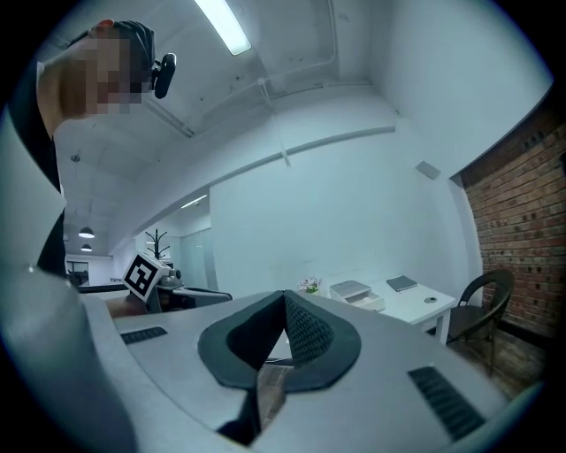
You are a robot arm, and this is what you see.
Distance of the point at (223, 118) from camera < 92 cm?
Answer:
no
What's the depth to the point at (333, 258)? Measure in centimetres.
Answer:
approximately 105.3 cm
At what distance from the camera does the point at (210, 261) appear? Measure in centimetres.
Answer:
approximately 342.5 cm
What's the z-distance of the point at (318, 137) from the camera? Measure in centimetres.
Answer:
approximately 120.8 cm
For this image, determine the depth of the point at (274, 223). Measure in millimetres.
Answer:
approximately 1252 mm
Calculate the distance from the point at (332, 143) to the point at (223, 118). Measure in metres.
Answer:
approximately 1.812 m
